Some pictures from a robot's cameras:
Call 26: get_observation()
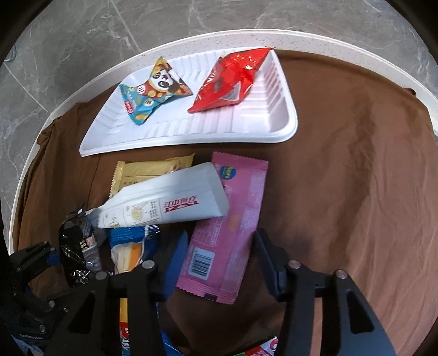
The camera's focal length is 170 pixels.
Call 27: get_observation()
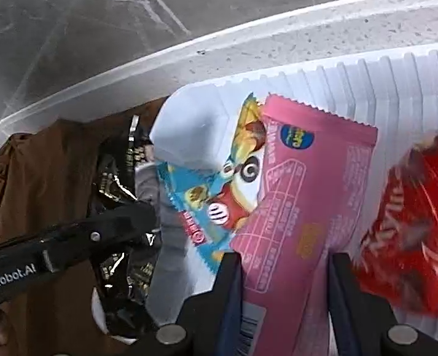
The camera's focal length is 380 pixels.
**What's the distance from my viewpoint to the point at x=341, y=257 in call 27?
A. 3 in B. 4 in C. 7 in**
B

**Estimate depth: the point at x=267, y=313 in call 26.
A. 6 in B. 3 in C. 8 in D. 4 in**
D

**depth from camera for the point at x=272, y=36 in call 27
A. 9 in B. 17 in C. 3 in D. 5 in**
A

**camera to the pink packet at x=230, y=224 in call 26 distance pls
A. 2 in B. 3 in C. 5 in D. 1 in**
C

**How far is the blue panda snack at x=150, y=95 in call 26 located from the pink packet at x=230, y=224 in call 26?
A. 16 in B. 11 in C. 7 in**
C

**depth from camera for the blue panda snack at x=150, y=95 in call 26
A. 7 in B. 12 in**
A

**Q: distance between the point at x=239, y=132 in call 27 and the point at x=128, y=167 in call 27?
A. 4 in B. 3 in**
B

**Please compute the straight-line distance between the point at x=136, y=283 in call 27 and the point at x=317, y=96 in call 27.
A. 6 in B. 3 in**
A

